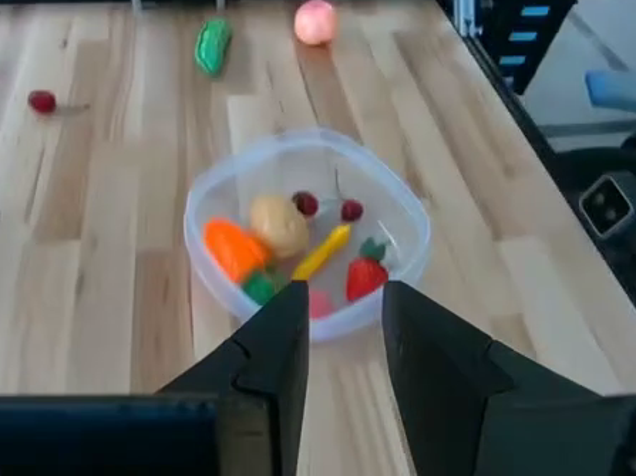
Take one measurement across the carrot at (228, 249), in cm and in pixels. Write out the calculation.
Actual size ≈ 3.0 cm
Edge pixels: (217, 261), (246, 233)
Size in pixels = sqrt((246 - 217)^2 + (261 - 233)^2) = 40 px
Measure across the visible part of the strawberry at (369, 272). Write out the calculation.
Actual size ≈ 3.1 cm
Edge pixels: (347, 272), (387, 272)
Size in pixels = 387 - 347 = 40 px
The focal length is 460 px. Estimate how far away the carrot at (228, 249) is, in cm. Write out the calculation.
Distance = focal length * actual size / size in pixels = 460 * 3.0 / 40 = 34.5 cm
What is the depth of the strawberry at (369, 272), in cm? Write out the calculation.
Distance = focal length * actual size / size in pixels = 460 * 3.1 / 40 = 35.6 cm
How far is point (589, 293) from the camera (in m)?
0.39
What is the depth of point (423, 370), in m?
0.08
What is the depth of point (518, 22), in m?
0.77
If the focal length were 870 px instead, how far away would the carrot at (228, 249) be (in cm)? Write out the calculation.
Distance = focal length * actual size / size in pixels = 870 * 3.0 / 40 = 65.2 cm
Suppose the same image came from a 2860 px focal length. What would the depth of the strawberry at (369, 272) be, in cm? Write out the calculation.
Distance = focal length * actual size / size in pixels = 2860 * 3.1 / 40 = 221.7 cm
